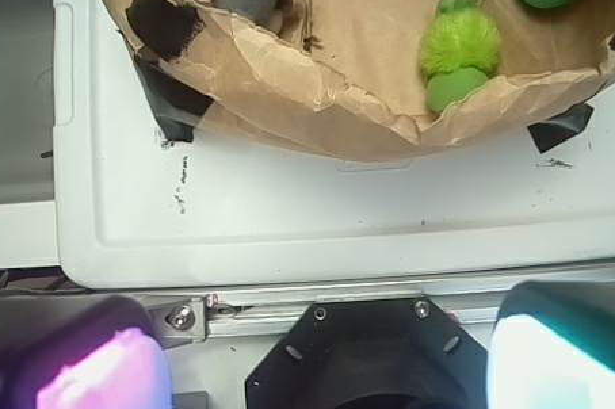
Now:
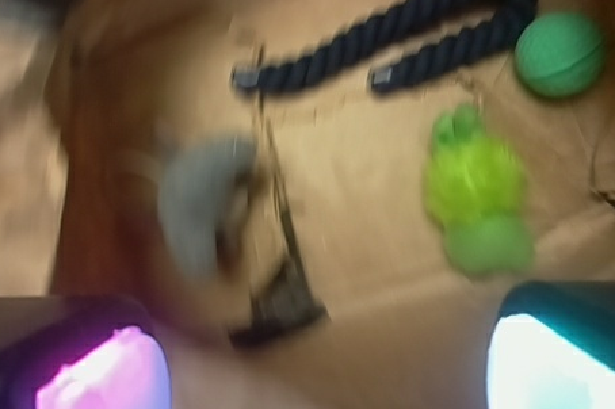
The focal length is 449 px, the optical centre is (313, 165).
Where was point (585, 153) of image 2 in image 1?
[554, 60]
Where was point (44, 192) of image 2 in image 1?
out of view
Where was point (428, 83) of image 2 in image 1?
out of view
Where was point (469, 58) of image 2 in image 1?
out of view
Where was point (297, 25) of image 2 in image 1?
out of view
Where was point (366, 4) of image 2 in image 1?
out of view
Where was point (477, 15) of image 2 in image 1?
out of view
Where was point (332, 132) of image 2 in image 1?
out of view
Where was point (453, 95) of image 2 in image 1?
out of view
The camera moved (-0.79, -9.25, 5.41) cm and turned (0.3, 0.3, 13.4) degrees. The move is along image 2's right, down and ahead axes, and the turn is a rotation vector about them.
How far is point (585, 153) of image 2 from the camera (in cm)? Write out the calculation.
Match in image 1: (554, 60)
Lens distortion: too large to triangulate
Depth by eye ≈ 22.4 cm
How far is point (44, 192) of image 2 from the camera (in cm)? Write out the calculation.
Match in image 1: out of view, so can't triangulate
Depth by eye ≈ 13.6 cm
